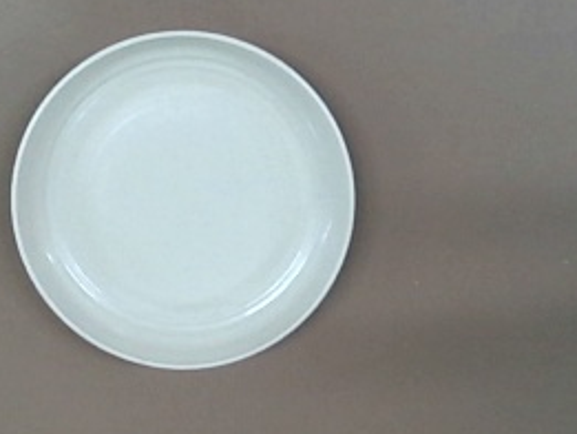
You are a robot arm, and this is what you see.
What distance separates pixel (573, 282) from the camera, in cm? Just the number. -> 54.5
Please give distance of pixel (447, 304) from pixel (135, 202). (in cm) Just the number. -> 20.2
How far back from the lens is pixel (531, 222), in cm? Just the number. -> 53.6
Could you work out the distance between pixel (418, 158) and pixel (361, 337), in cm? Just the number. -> 11.7
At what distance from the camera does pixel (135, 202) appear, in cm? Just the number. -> 50.7
